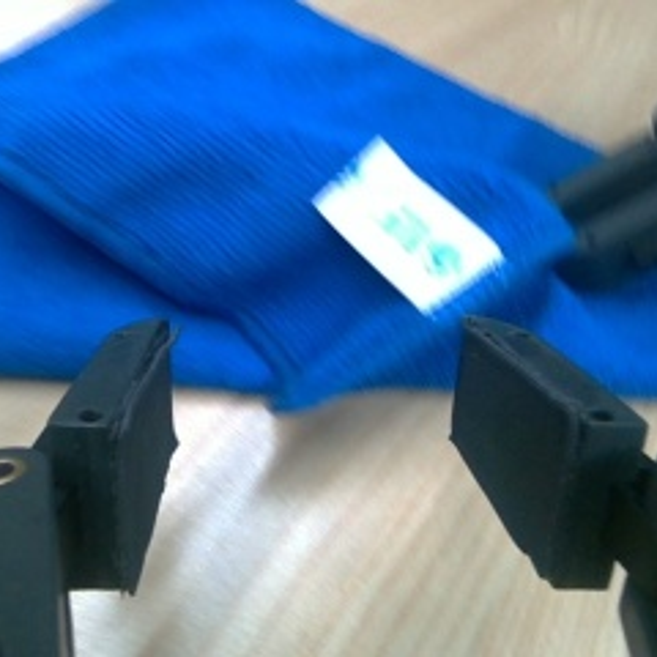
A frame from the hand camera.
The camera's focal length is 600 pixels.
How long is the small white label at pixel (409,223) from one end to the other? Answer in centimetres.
About 4.8 centimeters, I think.

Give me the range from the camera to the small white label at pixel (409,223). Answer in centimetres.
I'd estimate 16.1 centimeters.

